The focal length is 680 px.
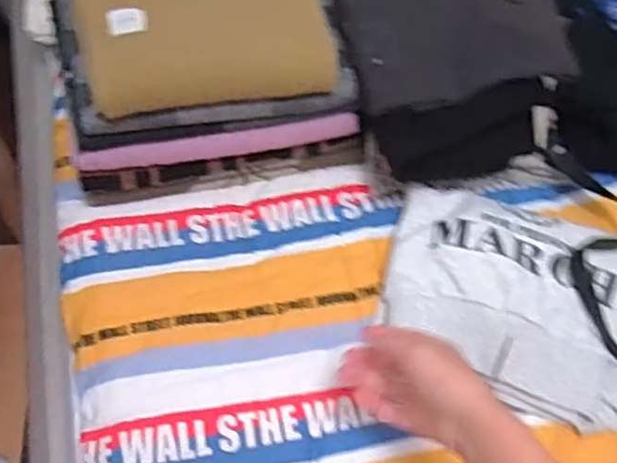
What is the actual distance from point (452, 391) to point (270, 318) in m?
0.281

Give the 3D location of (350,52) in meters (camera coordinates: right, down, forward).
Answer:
(0.045, -0.188, 0.759)

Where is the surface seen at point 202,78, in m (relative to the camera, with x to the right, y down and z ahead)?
(-0.106, -0.149, 0.701)

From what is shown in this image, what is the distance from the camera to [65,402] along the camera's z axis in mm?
693

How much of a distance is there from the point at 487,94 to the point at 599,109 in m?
0.197

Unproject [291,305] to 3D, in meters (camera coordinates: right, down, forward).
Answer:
(-0.018, 0.082, 0.729)

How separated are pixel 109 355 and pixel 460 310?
36.3cm

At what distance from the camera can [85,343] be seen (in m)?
0.693

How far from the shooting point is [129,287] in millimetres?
728

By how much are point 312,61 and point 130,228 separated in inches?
10.60

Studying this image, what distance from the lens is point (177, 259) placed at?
75.2 centimetres

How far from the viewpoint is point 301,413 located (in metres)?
0.659

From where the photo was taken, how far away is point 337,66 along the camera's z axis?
2.360ft

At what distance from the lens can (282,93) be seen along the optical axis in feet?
2.361

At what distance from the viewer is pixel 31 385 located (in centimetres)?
75.4

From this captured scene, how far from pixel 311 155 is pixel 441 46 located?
185mm

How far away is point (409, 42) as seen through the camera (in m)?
0.743

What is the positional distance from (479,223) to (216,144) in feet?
0.974
